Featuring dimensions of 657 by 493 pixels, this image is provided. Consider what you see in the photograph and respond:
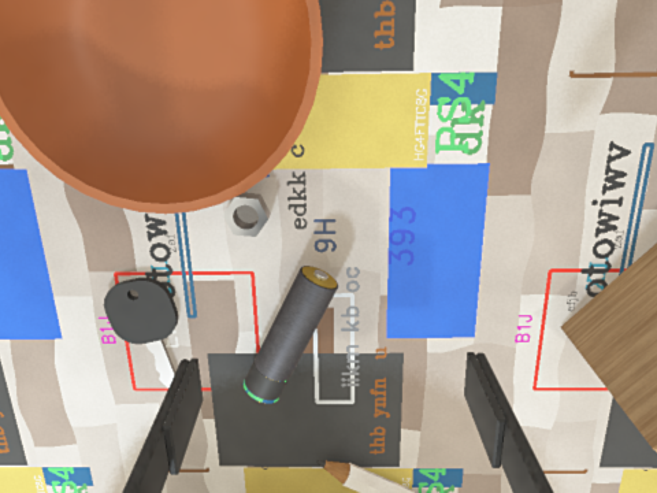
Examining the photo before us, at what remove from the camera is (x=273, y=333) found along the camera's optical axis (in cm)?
18.7

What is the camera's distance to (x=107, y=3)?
15.9cm

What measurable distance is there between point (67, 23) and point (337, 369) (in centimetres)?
14.3

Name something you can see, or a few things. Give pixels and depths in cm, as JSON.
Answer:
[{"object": "key", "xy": [144, 318], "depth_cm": 19.6}, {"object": "battery", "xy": [289, 334], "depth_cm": 18.4}, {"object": "nut", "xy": [241, 225], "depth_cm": 18.1}, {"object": "bowl", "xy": [151, 91], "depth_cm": 16.7}]

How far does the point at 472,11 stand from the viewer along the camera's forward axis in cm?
16.1

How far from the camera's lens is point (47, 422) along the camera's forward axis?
216mm

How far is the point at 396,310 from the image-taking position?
19.6 centimetres

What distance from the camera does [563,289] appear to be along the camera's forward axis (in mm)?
191

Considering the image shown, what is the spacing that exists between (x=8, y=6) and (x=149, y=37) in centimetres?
3.6

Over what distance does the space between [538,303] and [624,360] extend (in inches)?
1.44

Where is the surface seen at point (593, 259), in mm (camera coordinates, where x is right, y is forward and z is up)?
(90, 187, -4)

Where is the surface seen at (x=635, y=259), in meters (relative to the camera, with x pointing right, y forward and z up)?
(0.104, 0.187, -0.004)

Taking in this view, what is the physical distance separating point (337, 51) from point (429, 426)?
0.464ft

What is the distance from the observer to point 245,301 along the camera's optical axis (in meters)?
0.196

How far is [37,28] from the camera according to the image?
15.5 centimetres
